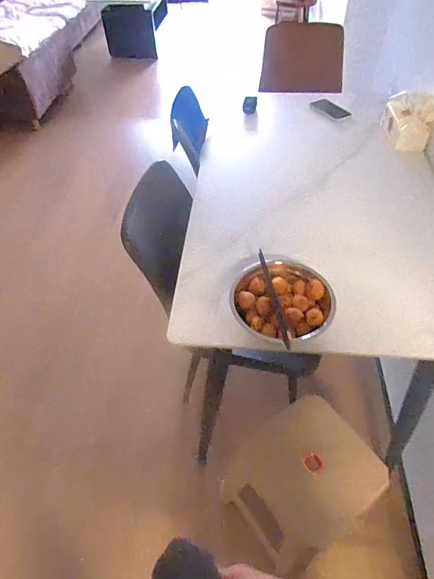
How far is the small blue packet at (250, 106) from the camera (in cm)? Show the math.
Endpoints: (249, 96), (249, 115)
Actual size: about 6.9 cm
Size in pixels = 115 - 96 = 19 px
Focal length: about 380 px
Depth = focal length * actual size / size in pixels = 380 * 6.9 / 19 = 138.0 cm
